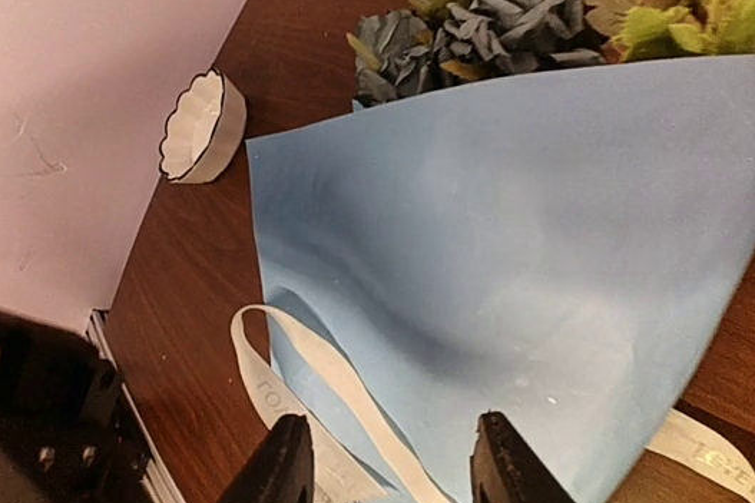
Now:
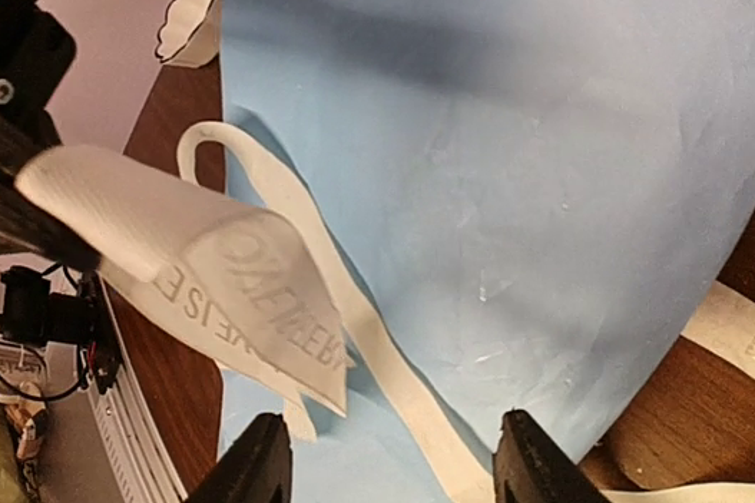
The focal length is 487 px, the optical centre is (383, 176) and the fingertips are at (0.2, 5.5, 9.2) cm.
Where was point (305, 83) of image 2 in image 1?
[342, 281]
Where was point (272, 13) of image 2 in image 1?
[305, 221]
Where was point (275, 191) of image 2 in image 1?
[318, 357]
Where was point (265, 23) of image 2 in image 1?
[299, 226]
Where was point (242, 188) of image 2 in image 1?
[287, 351]
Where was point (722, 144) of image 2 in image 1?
[664, 349]
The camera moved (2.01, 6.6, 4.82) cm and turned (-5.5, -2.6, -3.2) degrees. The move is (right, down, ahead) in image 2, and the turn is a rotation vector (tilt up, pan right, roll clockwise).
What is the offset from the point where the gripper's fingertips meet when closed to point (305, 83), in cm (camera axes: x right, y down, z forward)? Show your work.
Match in image 1: (342, 281)
Lens distortion: small
Corrected for the turn = (342, 281) rotated by (5.5, 2.6, 3.2) degrees = (360, 231)
Disparity in y = 231 - 83 = 148 px
Pixels from centre = 231 - 176 = 55 px
Depth = (focal length * move down - pixels from centre * move ahead) / disparity = (487 * 6.6 - 55 * 4.82) / 148 = (3214.2 - 265.1) / 148 = 2949.1 / 148 = 19.9 cm
Right of the camera = (x - centre x) * depth / focal length = (305 - 383) * 19.9 / 487 = -3.2 cm
Down from the camera = (y - centre y) * depth / focal length = (83 - 176) * 19.9 / 487 = -3.8 cm
From the fingertips = (right, down, depth) - fingertips = (-3.2, -3.8, 19.9) - (0.2, 5.5, 9.2) = (-3.4, -9.3, 10.7) cm
Between the fingers? no
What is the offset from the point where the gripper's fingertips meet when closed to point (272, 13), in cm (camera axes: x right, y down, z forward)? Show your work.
Match in image 1: (305, 221)
Lens distortion: small
Corrected for the turn = (305, 221) rotated by (5.5, 2.6, 3.2) degrees = (327, 170)
Disparity in y = 170 - 13 = 157 px
Pixels from centre = 170 - 176 = -6 px
Depth = (focal length * move down - pixels from centre * move ahead) / disparity = (487 * 6.6 - (-6) * 4.82) / 157 = (3214.2 - (-28.92)) / 157 = 3243.12 / 157 = 20.7 cm
Right of the camera ~ -5.0 cm
Down from the camera ~ -7.3 cm
From the fingertips = (right, down, depth) - fingertips = (-5.0, -7.3, 20.7) - (0.2, 5.5, 9.2) = (-5.2, -12.8, 11.5) cm
Between the fingers? no
